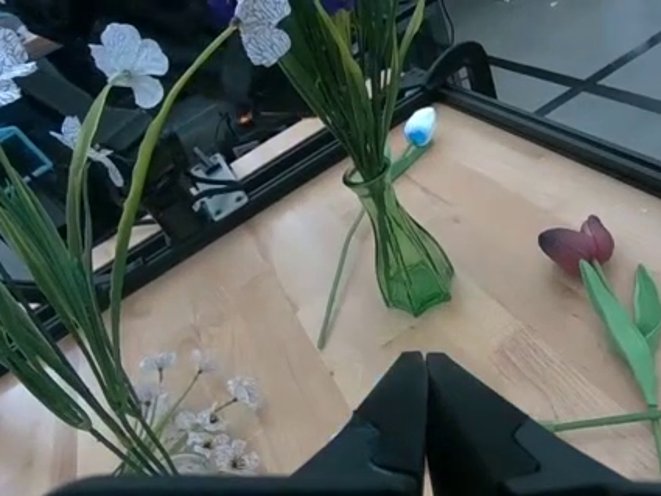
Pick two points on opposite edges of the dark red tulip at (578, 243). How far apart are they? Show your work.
True size: about 4.5 cm
Edge pixels: (551, 259), (606, 228)
Apparent size = sqrt((606 - 551)^2 + (259 - 228)^2) = 63 px
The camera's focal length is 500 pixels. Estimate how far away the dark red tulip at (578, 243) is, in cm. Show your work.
Depth = focal length * true size / apparent size = 500 * 4.5 / 63 = 35.7 cm
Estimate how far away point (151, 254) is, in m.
0.631
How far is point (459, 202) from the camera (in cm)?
50.4
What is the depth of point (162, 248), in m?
0.634
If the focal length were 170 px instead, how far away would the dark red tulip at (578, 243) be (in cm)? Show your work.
Depth = focal length * true size / apparent size = 170 * 4.5 / 63 = 12.1 cm
